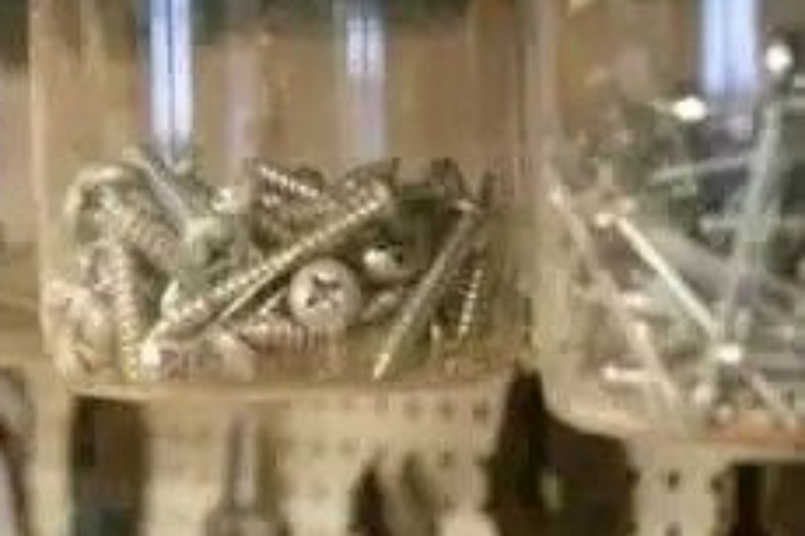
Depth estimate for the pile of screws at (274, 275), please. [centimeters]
Depth: 89.9cm.
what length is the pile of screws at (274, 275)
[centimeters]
8.9cm.
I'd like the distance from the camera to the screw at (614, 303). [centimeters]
I'd estimate 84.4cm.
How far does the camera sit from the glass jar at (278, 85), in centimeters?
Depth: 94.2cm.
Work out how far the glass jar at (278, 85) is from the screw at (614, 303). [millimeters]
The distance is about 124mm.
